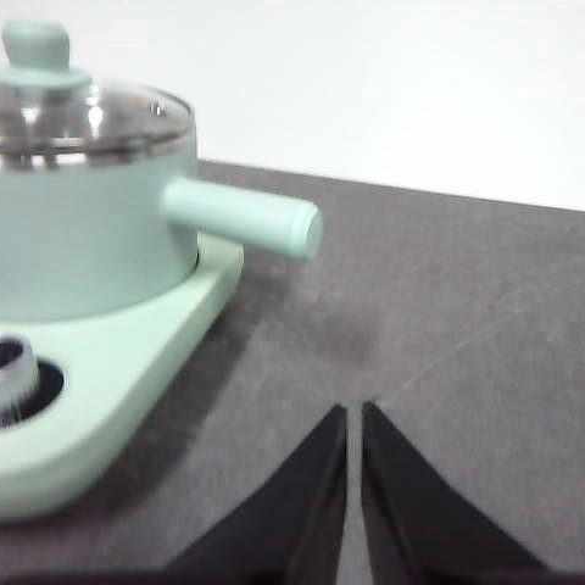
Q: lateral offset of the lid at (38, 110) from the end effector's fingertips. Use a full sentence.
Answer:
The TCP must translate sideways to align with the lid at (38, 110), by 151 millimetres to the left.
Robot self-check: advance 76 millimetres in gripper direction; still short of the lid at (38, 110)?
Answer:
yes
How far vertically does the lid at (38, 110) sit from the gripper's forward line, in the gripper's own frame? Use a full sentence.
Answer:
The up/down move of the end effector in its own frame that lines it up with the lid at (38, 110) is 57 millimetres up.
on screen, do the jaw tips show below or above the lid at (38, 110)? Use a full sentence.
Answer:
In the shot, the jaw tips are below the lid at (38, 110).
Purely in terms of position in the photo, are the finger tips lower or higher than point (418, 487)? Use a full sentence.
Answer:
In the photo, the finger tips appear higher than point (418, 487).
